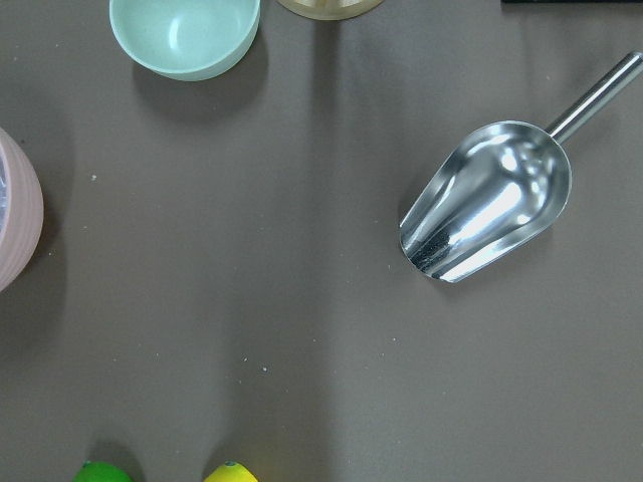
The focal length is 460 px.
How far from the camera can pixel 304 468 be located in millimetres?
401

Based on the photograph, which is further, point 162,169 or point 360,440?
point 162,169

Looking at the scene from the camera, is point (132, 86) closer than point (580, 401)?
No

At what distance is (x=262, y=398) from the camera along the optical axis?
1.349 feet

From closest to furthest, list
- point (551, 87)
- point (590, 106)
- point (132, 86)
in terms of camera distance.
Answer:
1. point (590, 106)
2. point (551, 87)
3. point (132, 86)

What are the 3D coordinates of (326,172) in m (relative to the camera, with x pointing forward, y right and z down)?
(0.431, 0.003, -0.062)

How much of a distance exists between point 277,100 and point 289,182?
8.0cm

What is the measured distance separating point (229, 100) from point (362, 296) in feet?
0.739

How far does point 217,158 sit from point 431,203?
20.3 centimetres

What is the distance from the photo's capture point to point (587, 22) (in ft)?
1.397

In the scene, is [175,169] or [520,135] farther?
[175,169]

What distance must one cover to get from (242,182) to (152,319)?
0.499 ft

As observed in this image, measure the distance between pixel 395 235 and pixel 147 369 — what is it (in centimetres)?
25.6

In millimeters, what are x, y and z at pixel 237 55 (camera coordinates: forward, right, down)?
(413, -76, -164)

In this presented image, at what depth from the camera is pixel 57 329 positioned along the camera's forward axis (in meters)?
0.434

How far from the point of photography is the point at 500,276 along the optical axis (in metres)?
0.406

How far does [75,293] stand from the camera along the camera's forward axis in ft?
1.433

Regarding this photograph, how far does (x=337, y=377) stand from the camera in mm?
408

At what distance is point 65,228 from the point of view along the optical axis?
44.5 centimetres

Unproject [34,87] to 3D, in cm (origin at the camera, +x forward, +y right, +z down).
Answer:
(46.6, -29.0, -15.3)

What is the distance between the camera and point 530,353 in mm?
396

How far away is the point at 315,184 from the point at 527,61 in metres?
0.225

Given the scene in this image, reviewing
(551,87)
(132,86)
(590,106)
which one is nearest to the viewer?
(590,106)
